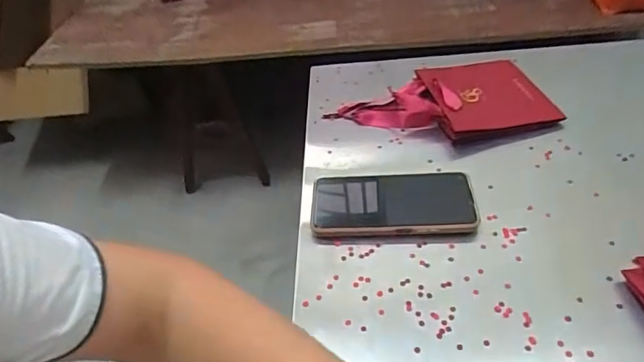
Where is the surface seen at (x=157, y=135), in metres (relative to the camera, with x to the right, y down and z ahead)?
(-0.610, -0.171, 1.736)

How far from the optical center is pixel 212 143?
165.1 centimetres

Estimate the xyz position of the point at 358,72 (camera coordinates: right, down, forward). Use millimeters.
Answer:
(52, -154, 665)

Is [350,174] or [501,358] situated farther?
[350,174]

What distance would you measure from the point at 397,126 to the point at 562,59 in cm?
29.7

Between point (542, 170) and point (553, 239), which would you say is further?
point (542, 170)

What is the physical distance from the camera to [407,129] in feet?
1.874

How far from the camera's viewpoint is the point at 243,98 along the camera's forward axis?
1523 mm

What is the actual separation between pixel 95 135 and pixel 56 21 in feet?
1.378

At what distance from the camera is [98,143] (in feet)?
5.907

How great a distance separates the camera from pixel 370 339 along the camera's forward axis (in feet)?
1.280

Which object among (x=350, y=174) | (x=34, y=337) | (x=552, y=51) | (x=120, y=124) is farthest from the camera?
(x=120, y=124)

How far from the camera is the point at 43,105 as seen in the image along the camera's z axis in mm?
1555

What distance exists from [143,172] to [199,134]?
0.288 m

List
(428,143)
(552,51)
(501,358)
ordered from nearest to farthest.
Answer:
(501,358), (428,143), (552,51)

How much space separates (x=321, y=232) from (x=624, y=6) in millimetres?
1255

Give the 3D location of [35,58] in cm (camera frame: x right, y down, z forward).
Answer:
(-80.2, -34.3, 131.0)

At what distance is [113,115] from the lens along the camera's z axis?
1783mm

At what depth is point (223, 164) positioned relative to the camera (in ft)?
5.466

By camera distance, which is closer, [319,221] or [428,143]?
[319,221]

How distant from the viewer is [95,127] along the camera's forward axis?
1795 mm

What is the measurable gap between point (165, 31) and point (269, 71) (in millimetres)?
346

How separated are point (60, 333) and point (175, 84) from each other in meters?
1.495
